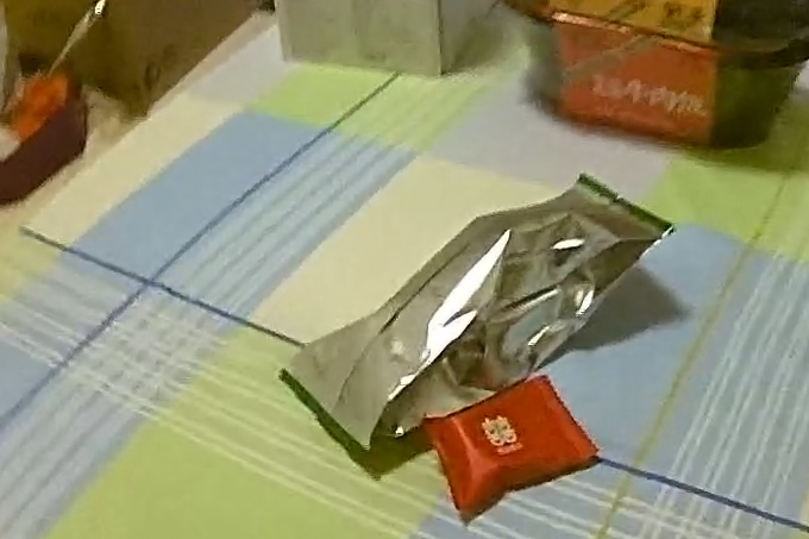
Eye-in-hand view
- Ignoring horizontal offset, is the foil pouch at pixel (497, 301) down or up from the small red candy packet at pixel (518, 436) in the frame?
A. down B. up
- B
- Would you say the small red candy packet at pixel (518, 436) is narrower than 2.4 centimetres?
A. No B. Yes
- A
